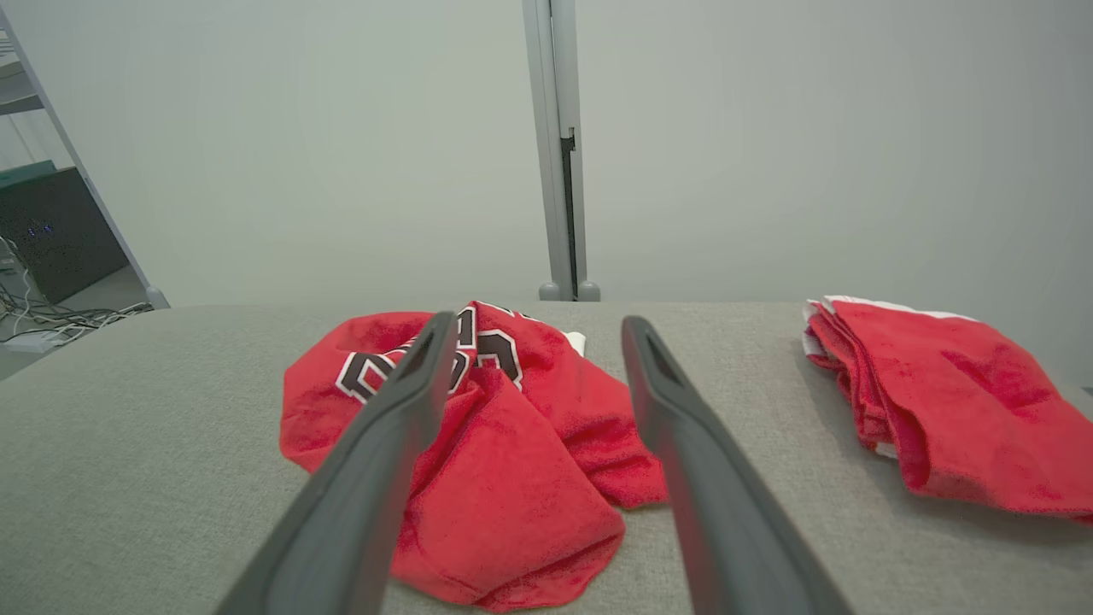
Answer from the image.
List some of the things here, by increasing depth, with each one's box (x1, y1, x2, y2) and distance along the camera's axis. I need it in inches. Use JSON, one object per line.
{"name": "red towel", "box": [280, 302, 667, 612], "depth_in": 7.6}
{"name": "red towel", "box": [803, 296, 1093, 523], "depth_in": 8.1}

